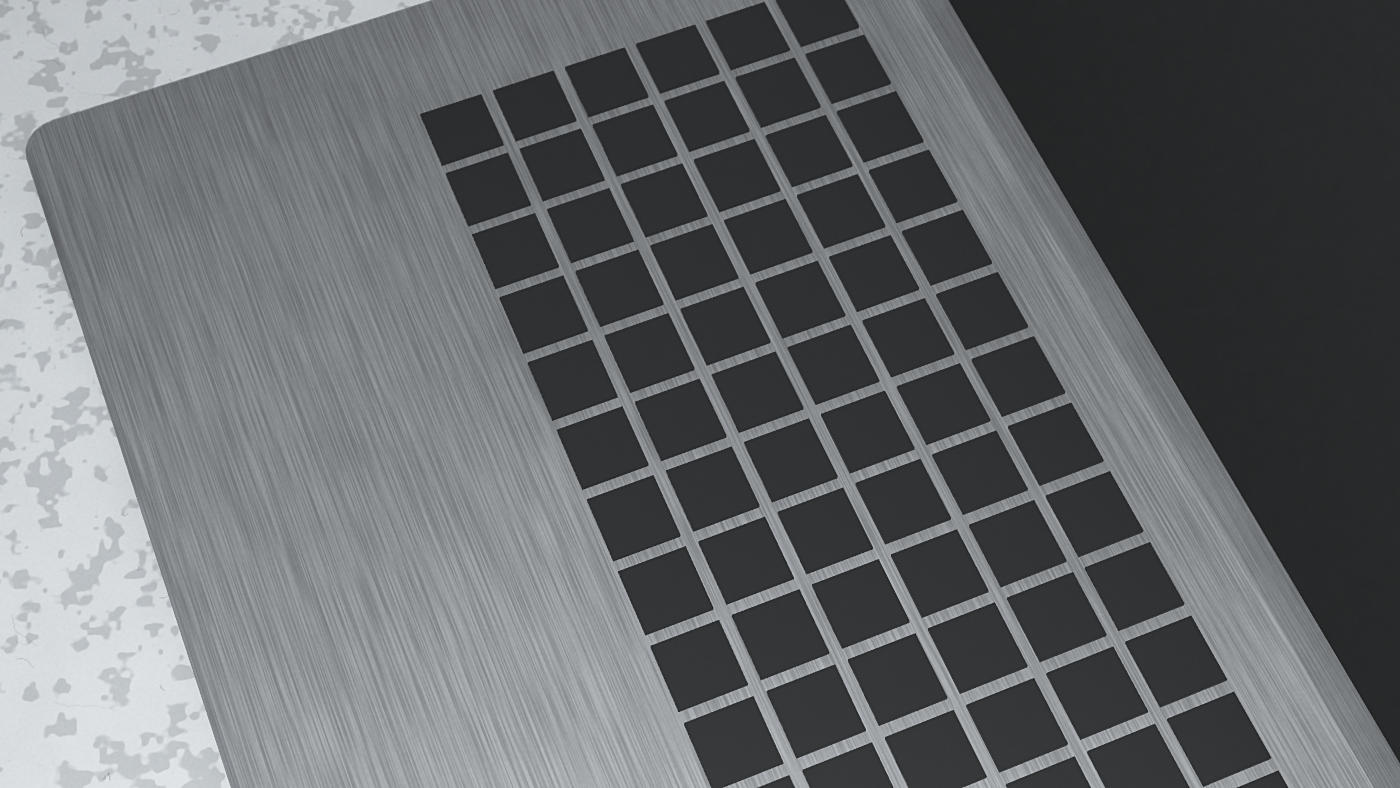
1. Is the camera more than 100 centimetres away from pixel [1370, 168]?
Nope.
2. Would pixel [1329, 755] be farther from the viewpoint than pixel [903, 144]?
Nope.
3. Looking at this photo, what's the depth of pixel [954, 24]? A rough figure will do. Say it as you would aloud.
Fifty-six centimetres.
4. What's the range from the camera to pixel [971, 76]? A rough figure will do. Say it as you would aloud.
Fifty-six centimetres.
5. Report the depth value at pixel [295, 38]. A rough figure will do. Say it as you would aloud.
Fifty-eight centimetres.
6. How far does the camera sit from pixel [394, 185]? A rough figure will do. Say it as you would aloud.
Fifty-four centimetres.
